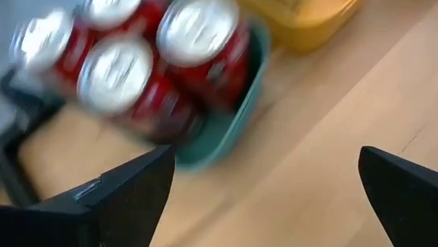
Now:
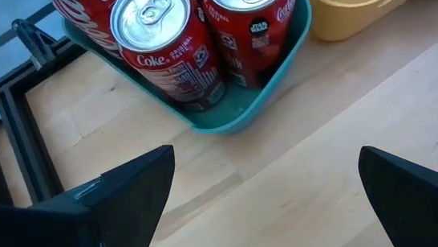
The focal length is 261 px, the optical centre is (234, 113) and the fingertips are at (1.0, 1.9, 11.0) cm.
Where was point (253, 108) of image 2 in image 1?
[229, 135]
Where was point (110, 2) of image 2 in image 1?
[76, 69]
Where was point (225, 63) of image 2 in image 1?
[198, 97]
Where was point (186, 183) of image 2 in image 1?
[180, 217]
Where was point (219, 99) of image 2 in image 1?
[200, 129]
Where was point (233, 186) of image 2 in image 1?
[225, 212]
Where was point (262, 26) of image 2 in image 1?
[219, 69]
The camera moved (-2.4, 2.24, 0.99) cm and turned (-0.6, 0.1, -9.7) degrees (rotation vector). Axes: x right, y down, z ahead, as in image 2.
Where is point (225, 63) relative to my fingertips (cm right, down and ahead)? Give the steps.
Match in image 1: (198, 97)
Lens distortion: small
Without the rotation = (198, 97) rotated by (0.6, -0.1, 9.7) degrees = (201, 88)
Parallax in y = 88 - 63 = 25 px
Pixels from centre = 88 - 113 = -25 px
Depth = (focal length * move down - pixels from centre * move ahead) / parallax = (261 * 2.24 - (-25) * 0.99) / 25 = (584.64 - (-24.75)) / 25 = 609.39 / 25 = 24.4 cm
Right of the camera = (x - centre x) * depth / focal length = (225 - 234) * 24.4 / 261 = -0.8 cm
Down from the camera = (y - centre y) * depth / focal length = (63 - 113) * 24.4 / 261 = -4.7 cm
Offset = (right, down, depth) - fingertips = (-0.8, -4.7, 24.4) - (1.0, 1.9, 11.0) = (-1.8, -6.6, 13.4) cm
Would closing now pinch that exact spot? no
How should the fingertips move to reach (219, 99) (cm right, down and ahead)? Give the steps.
Match in image 1: (200, 129)
Lens distortion: small
Without the rotation = (200, 129) rotated by (0.6, -0.1, 9.7) degrees = (198, 120)
Parallax in x = 198 - 219 = -21 px
Pixels from centre = 198 - 234 = -36 px
Depth = (focal length * move right - pixels from centre * move ahead) / parallax = (261 * (-2.4) - (-36) * 0.99) / (-21) = (-626.4 - (-35.64)) / (-21) = -590.76 / (-21) = 28.1 cm
Right of the camera = (x - centre x) * depth / focal length = (219 - 234) * 28.1 / 261 = -1.6 cm
Down from the camera = (y - centre y) * depth / focal length = (99 - 113) * 28.1 / 261 = -1.5 cm
Offset = (right, down, depth) - fingertips = (-1.6, -1.5, 28.1) - (1.0, 1.9, 11.0) = (-2.6, -3.4, 17.1) cm
Would closing now pinch that exact spot? no
